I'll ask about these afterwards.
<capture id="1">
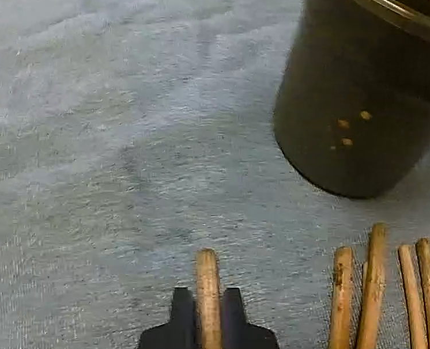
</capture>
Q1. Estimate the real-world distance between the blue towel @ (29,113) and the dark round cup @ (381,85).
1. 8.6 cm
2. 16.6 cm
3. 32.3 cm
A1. 2.

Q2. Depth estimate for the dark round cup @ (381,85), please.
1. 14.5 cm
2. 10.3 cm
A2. 2.

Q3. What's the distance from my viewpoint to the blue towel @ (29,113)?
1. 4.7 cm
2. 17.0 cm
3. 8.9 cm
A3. 2.

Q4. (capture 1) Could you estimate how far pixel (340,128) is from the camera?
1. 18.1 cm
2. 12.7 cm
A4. 2.

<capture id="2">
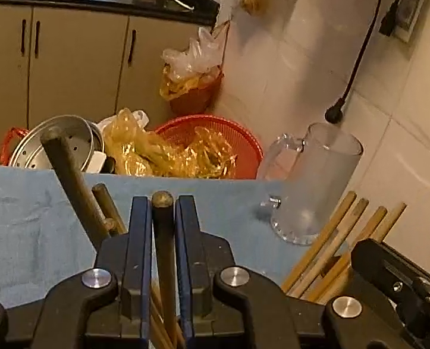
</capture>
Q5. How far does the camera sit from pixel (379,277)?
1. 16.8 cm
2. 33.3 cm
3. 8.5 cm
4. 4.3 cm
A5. 1.

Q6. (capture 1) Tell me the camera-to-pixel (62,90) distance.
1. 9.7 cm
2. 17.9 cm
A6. 2.

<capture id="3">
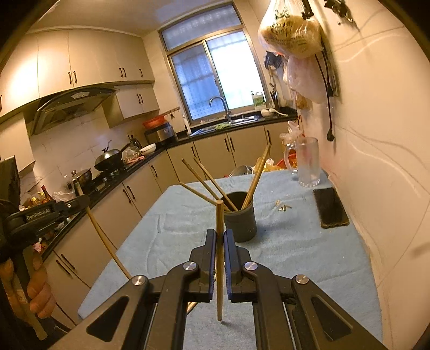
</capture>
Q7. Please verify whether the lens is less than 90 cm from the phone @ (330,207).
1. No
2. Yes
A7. 2.

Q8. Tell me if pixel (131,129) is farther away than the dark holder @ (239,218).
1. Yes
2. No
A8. 1.

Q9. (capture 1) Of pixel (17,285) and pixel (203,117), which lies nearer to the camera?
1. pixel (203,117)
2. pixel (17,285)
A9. 2.

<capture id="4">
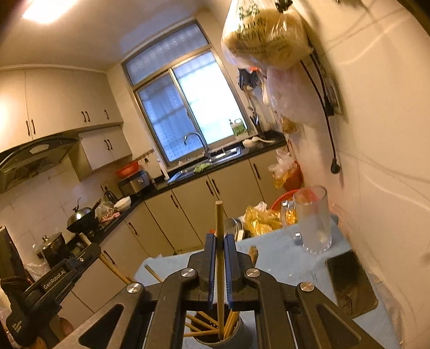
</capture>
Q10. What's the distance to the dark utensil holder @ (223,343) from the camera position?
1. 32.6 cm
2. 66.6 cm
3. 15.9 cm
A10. 3.

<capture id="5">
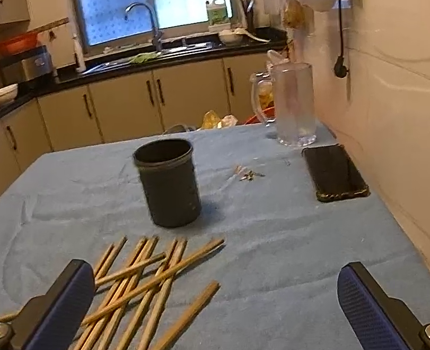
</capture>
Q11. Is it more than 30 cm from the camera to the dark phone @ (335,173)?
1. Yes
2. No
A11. 1.

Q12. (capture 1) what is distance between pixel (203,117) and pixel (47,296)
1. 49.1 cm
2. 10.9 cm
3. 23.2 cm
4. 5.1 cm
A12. 2.

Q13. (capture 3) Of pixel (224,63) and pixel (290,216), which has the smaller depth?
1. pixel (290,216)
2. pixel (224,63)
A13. 1.

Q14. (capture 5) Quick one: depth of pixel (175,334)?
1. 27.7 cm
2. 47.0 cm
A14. 1.

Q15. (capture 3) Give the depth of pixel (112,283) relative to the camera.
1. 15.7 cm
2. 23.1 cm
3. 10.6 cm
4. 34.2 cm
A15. 4.

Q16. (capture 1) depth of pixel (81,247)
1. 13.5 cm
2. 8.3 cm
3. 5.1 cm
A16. 1.

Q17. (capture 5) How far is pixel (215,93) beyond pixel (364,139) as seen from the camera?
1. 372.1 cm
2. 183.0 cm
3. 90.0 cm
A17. 3.

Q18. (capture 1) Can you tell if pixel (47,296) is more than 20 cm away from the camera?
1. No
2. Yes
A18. 1.

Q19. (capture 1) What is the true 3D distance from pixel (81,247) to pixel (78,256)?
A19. 0.4 cm.

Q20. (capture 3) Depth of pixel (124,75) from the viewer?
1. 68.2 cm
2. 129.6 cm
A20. 2.

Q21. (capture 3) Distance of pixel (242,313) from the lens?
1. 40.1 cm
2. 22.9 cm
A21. 2.

